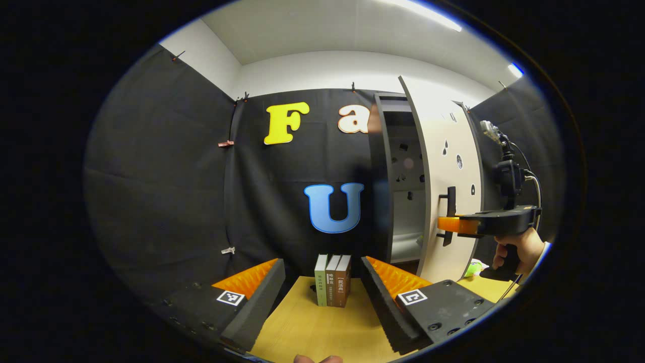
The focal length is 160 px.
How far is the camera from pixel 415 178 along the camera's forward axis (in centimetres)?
71.5

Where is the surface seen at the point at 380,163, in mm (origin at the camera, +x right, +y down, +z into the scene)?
(205, -82, 528)

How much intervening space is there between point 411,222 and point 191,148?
1.119 m

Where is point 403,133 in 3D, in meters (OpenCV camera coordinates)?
(0.432, -0.302, 0.734)

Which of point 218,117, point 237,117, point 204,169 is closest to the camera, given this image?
point 204,169

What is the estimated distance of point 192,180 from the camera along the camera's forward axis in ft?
1.784

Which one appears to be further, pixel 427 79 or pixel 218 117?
pixel 427 79

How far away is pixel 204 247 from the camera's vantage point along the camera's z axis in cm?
54.9

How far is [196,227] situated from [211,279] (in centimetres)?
31.6

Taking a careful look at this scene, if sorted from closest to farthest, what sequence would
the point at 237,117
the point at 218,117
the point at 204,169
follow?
the point at 204,169 < the point at 218,117 < the point at 237,117

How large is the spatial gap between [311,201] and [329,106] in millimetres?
665

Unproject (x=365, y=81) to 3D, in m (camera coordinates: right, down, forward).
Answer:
(0.309, -0.825, 0.896)

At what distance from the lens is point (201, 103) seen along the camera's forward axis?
0.539 meters

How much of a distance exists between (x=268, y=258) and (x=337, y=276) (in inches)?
20.40

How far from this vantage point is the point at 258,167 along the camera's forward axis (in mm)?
853

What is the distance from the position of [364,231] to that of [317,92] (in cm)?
102.5

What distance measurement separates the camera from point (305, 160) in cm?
88.2

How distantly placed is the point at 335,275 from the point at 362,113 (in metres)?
0.974

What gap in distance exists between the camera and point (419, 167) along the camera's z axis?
0.716 metres

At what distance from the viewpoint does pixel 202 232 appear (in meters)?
0.563

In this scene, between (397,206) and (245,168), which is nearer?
(397,206)

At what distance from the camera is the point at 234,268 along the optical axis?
0.718 m

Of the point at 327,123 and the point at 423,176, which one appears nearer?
the point at 423,176
